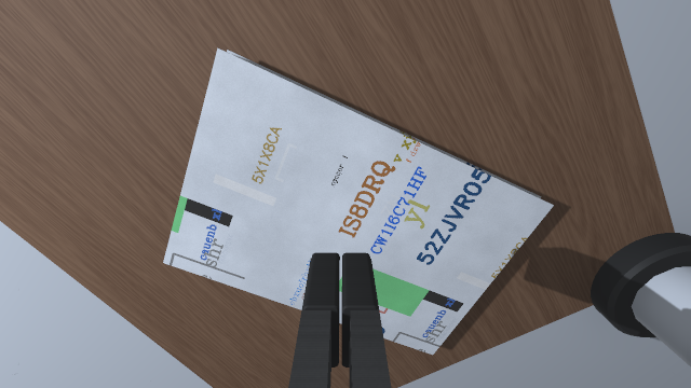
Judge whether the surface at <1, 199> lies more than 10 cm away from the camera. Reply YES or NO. YES
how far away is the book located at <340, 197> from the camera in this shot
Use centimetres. 19.9 cm
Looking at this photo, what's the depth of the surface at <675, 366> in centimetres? 28.3 cm
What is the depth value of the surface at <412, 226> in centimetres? 20.7 cm
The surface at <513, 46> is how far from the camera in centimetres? 17.7 cm
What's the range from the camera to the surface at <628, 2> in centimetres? 16.8 cm
